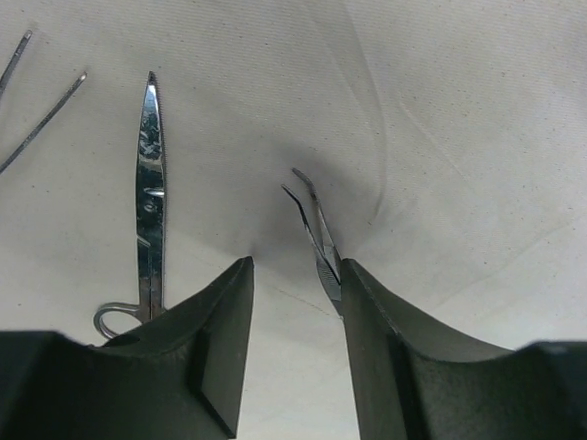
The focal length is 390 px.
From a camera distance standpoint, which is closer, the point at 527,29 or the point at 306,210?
the point at 527,29

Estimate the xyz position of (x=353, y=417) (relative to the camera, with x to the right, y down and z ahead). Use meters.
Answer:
(0.036, 0.118, 0.232)

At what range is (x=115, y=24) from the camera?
0.107m

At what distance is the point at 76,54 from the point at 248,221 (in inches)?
2.93

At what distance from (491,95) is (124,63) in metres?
0.107

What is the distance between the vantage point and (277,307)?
0.575 ft

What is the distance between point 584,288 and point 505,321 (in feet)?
0.112

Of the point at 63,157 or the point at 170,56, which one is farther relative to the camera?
the point at 63,157

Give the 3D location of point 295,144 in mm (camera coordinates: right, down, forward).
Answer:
(1, -24, 127)

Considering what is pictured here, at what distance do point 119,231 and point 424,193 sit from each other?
11.5 centimetres

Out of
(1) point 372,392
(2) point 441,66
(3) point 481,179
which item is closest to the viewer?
(1) point 372,392

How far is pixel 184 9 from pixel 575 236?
6.01 inches

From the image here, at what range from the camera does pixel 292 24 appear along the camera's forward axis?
10.5cm

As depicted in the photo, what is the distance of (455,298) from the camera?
6.54 inches

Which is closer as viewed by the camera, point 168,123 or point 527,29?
point 527,29

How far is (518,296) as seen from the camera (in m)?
0.164

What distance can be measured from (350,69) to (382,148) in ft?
0.090

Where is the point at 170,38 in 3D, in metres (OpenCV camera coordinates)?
(-0.034, -0.050, 0.109)

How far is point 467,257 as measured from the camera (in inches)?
5.98

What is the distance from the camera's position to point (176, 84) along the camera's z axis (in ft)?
0.382

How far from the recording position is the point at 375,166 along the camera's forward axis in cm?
13.0

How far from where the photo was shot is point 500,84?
0.112 metres

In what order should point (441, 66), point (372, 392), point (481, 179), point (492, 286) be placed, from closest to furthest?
1. point (372, 392)
2. point (441, 66)
3. point (481, 179)
4. point (492, 286)
